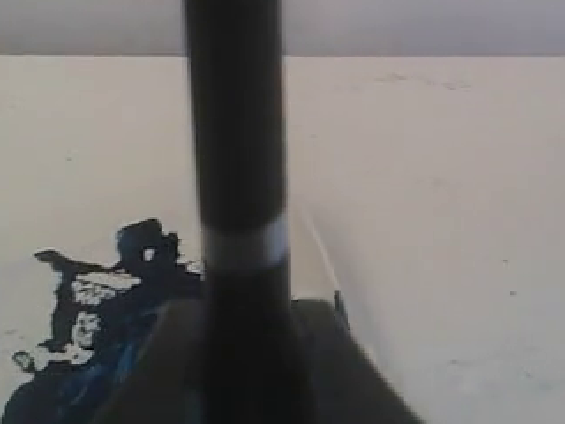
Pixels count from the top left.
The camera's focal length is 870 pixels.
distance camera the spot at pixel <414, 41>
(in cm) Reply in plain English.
In this image, the depth of the spot at pixel <414, 41> is roughly 72.7 centimeters.
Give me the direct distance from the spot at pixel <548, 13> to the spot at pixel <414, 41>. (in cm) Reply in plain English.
The spot at pixel <548, 13> and the spot at pixel <414, 41> sit about 11.0 centimeters from each other.
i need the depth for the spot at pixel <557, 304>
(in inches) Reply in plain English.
The z-distance from the camera to the spot at pixel <557, 304> is 18.7 inches.
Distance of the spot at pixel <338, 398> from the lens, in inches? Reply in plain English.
The spot at pixel <338, 398> has a depth from the camera of 3.6 inches.
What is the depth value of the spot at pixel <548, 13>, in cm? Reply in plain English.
The distance between the lens and the spot at pixel <548, 13> is 66.4 centimeters.
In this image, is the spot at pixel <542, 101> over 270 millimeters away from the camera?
yes
